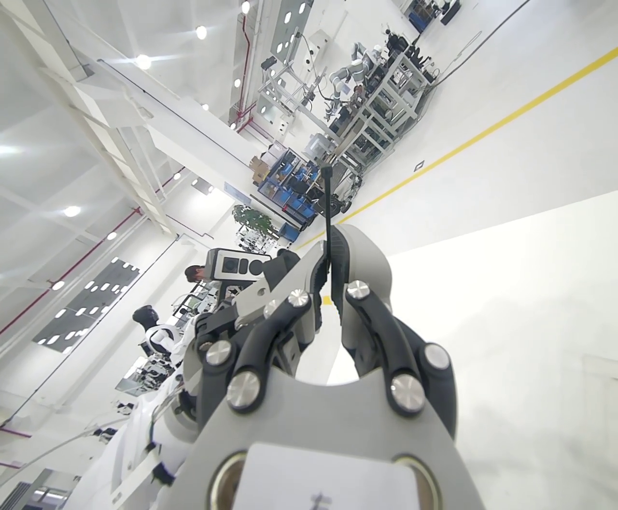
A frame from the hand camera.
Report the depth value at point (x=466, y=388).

Approx. 1.0 feet

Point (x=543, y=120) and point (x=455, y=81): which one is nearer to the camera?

Point (x=543, y=120)

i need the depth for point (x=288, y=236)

Approx. 19.5 feet

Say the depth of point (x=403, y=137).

Approx. 11.4 feet

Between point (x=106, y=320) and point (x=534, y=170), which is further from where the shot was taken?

Point (x=106, y=320)

